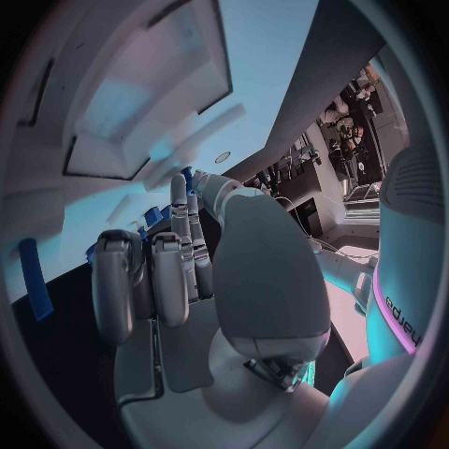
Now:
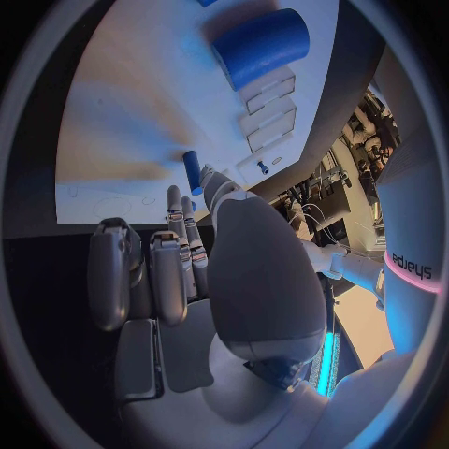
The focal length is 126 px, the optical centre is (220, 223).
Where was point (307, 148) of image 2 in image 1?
[276, 130]
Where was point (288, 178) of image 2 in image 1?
[252, 166]
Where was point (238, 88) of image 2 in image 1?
moved
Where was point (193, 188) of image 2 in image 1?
moved
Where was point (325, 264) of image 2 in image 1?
hidden
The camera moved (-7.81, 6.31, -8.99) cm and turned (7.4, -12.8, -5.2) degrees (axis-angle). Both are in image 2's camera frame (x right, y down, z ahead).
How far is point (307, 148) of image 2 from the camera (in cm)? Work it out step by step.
Same point in image 1: (276, 130)
Lens distortion: too large to triangulate
Estimated depth ≈ 26.8 cm
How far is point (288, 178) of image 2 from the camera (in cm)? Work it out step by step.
Same point in image 1: (252, 166)
Lens distortion: too large to triangulate
Estimated depth ≈ 45.0 cm
